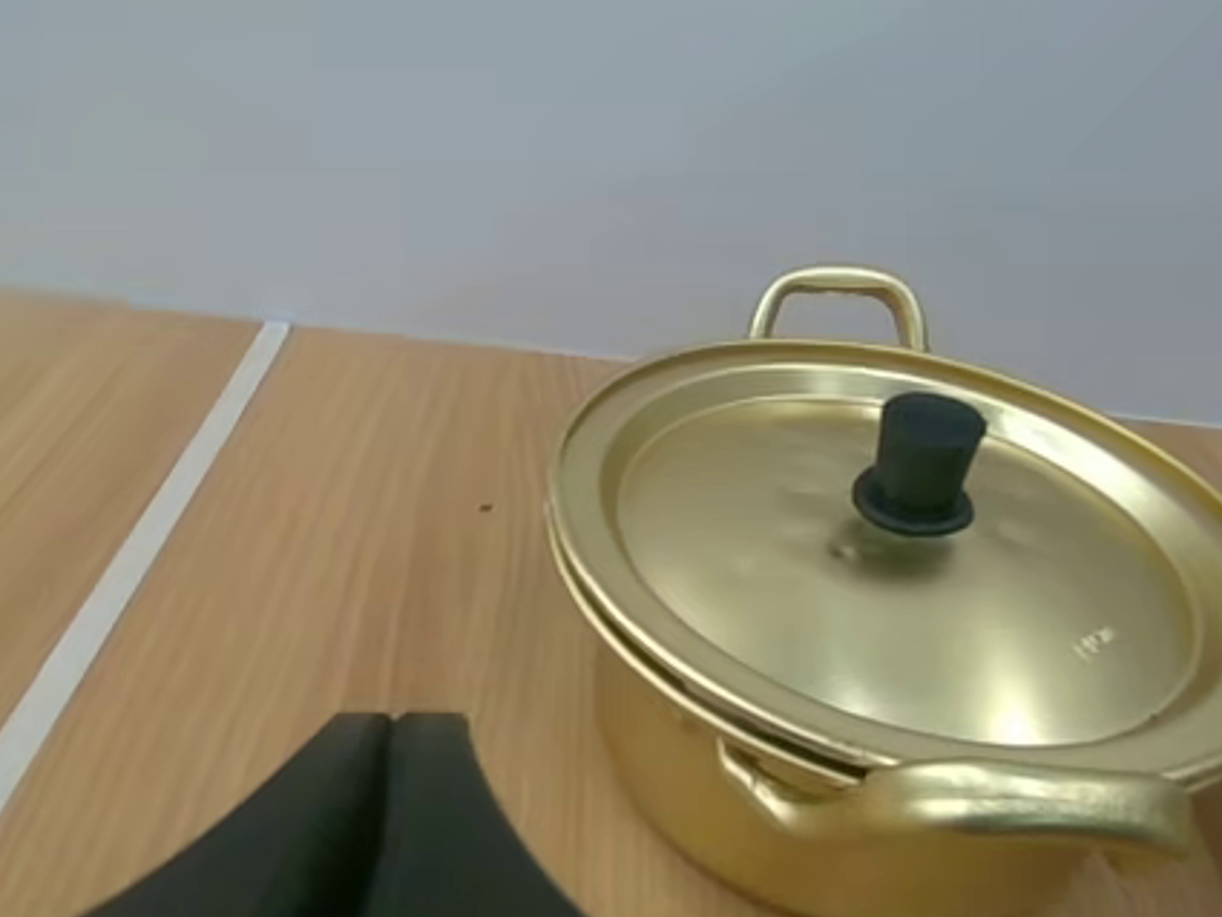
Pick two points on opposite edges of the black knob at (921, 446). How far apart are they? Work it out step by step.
True size ≈ 3.2 cm
Opposite edges: (909, 536), (928, 396)
Apparent size = sqrt((928 - 909)^2 + (536 - 396)^2) = 141 px
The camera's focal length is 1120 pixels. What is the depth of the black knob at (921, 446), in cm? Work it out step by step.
Distance from the camera = focal length * true size / apparent size = 1120 * 3.2 / 141 = 25.4 cm
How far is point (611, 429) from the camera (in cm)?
28.7
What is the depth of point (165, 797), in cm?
27.5
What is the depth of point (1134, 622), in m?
0.241
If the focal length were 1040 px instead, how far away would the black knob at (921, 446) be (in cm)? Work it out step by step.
Distance from the camera = focal length * true size / apparent size = 1040 * 3.2 / 141 = 23.6 cm
